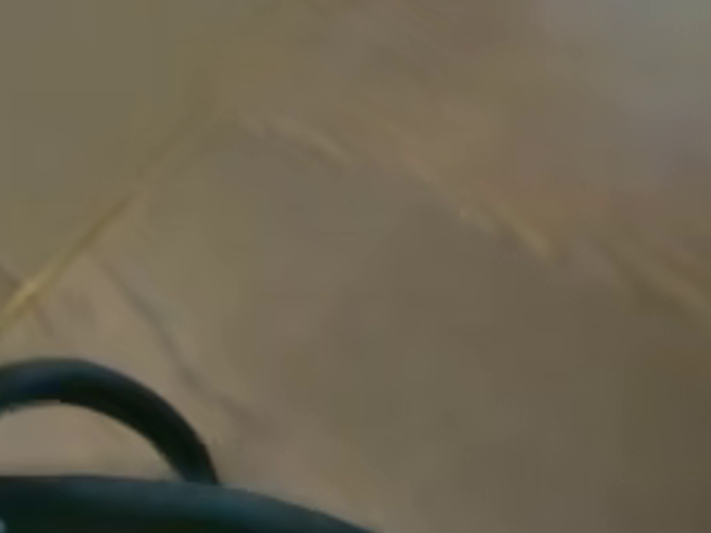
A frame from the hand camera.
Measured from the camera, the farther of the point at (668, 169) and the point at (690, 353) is the point at (668, 169).
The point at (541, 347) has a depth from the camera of 56cm.
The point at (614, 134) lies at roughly 62cm from the camera.
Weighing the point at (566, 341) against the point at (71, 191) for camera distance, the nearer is the point at (566, 341).
